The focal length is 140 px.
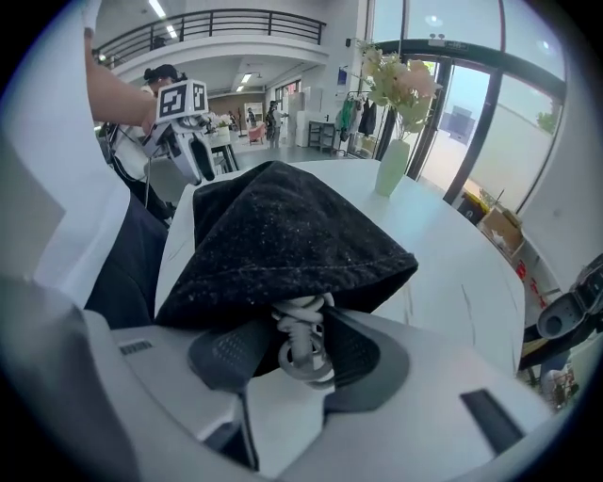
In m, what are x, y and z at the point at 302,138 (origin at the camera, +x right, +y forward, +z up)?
(0.118, 3.548, 2.733)

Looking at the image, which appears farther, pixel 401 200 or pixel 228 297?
pixel 401 200

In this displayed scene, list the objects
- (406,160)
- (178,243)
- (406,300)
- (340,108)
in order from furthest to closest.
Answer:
(340,108) > (406,160) > (178,243) > (406,300)

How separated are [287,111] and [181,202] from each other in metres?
4.709

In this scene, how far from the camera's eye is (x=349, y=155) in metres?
3.193

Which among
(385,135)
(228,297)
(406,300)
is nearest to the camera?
(228,297)

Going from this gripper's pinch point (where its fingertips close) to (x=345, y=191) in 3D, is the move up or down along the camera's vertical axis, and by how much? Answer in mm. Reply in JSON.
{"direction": "up", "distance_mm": 153}

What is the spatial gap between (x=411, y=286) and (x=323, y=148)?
4.081 m

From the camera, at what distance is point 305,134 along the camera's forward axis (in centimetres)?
347.4

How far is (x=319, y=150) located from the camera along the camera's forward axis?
11.174 ft

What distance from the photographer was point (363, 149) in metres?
2.909

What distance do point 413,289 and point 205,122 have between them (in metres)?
0.444

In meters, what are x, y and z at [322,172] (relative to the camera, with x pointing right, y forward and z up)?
(0.066, 0.371, 0.175)

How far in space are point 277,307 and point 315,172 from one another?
36.2cm

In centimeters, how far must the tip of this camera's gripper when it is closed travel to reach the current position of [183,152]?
28.8

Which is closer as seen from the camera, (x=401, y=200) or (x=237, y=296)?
(x=237, y=296)

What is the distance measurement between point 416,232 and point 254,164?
9.798ft

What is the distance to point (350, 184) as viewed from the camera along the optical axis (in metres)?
0.335

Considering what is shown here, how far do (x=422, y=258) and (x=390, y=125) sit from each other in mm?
3241

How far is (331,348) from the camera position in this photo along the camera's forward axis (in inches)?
3.08

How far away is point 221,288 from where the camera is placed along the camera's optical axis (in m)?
0.067

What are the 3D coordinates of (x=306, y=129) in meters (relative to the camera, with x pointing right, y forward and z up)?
(0.219, 3.382, 2.937)

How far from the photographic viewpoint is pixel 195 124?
0.191m

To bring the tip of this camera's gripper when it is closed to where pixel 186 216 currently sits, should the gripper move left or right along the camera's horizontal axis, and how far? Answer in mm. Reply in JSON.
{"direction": "left", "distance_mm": 200}

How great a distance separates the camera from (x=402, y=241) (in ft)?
0.670

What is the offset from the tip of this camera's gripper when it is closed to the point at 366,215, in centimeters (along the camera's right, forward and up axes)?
(13.2, 14.0, 9.2)
